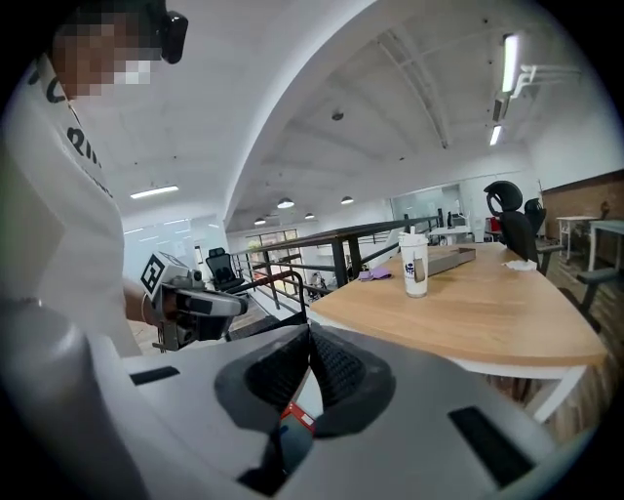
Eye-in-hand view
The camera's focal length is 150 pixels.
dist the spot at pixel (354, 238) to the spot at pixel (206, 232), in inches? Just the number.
187.8
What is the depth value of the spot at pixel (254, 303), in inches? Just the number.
101.2
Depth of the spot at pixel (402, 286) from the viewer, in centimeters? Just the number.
50.4
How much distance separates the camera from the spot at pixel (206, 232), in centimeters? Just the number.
405.5
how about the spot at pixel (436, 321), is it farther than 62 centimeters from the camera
No.
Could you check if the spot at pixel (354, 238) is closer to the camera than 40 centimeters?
No.
